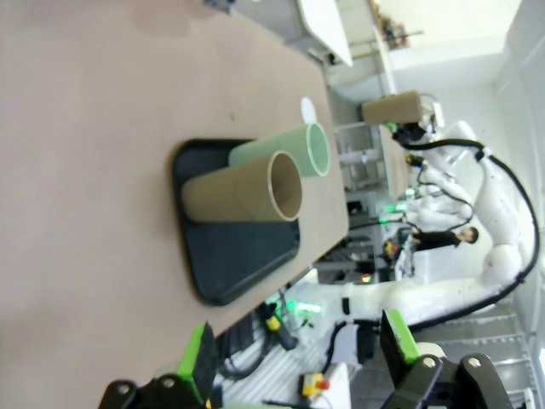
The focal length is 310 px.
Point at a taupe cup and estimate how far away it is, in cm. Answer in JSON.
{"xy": [260, 189], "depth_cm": 35.0}
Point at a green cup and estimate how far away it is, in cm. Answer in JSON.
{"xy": [305, 142], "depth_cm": 44.7}
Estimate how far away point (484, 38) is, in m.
2.81
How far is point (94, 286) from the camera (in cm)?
30.4
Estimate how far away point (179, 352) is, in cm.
39.5
